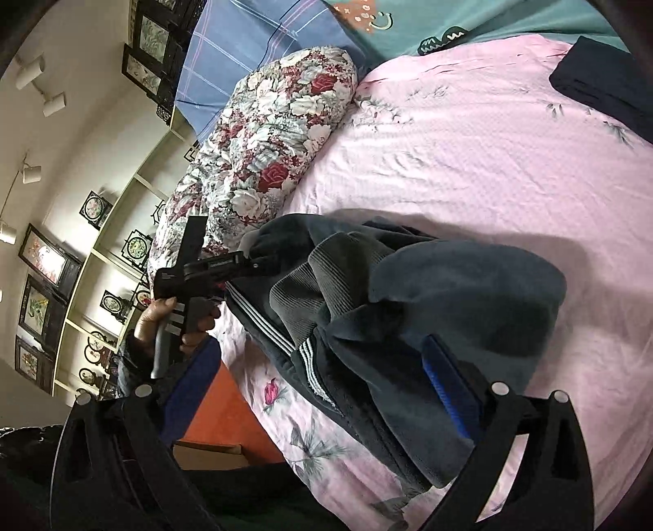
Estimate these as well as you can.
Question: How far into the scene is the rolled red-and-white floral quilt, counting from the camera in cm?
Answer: About 50.5 centimetres

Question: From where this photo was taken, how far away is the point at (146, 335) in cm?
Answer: About 24.7 centimetres

